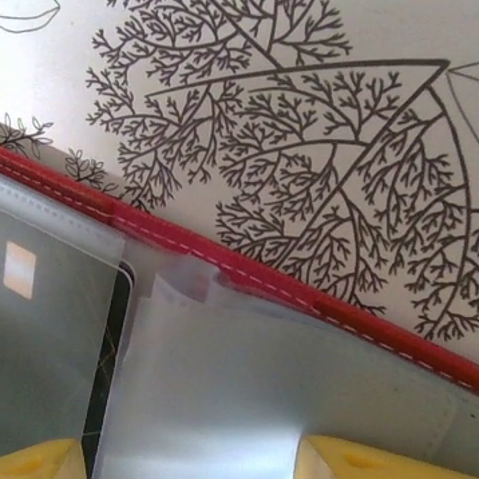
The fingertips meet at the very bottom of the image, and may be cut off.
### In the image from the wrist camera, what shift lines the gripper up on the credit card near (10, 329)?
4.1cm to the left; 0.8cm up.

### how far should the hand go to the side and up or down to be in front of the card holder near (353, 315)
2.6cm to the right; 2.9cm up.

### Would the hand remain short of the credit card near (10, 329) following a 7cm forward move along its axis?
No.

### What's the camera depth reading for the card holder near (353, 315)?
8.4cm.

